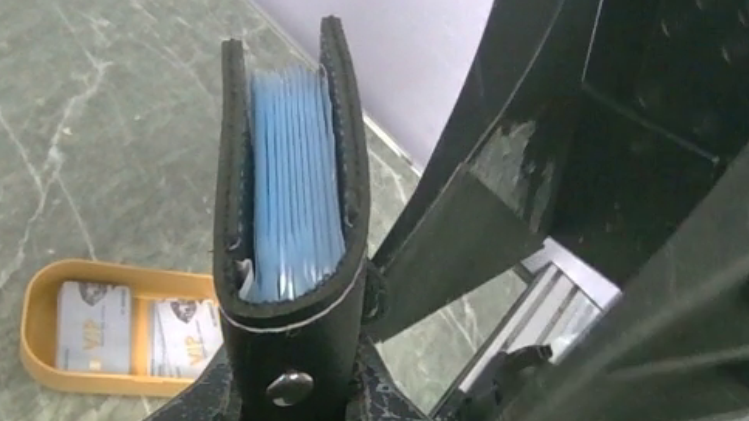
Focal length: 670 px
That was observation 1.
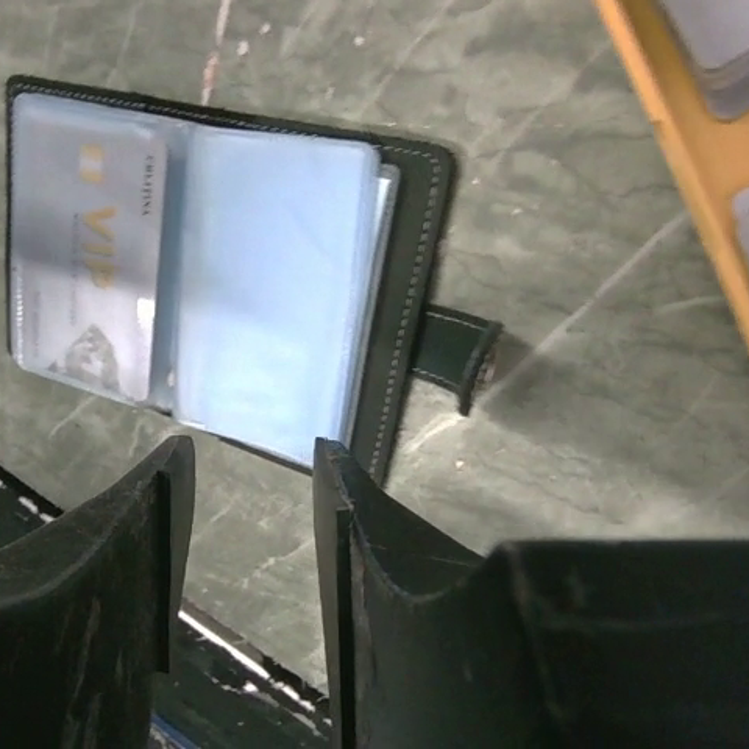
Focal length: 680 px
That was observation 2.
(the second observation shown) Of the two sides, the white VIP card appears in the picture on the left.
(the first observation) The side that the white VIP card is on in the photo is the left.
